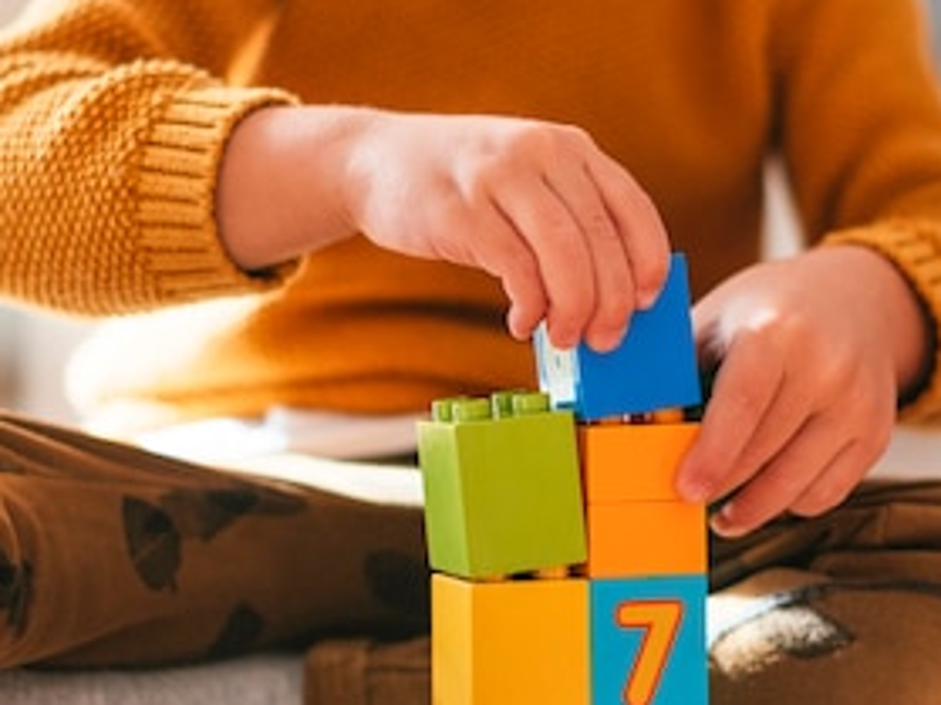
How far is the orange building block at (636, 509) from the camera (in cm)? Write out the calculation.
Edges: (643, 422), (643, 576)
Physical span ≈ 4.1 cm
Apparent span = 576 − 422 = 154 px
Focal length ≈ 2630 px
Distance from the camera = focal length × physical span / apparent span = 2630 × 4.1 / 154 = 70.0 cm
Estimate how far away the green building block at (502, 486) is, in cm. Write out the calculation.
Edges: (504, 392), (504, 580)
Physical span ≈ 4.9 cm
Apparent span = 580 − 392 = 188 px
Distance from the camera = focal length × physical span / apparent span = 2630 × 4.9 / 188 = 68.5 cm
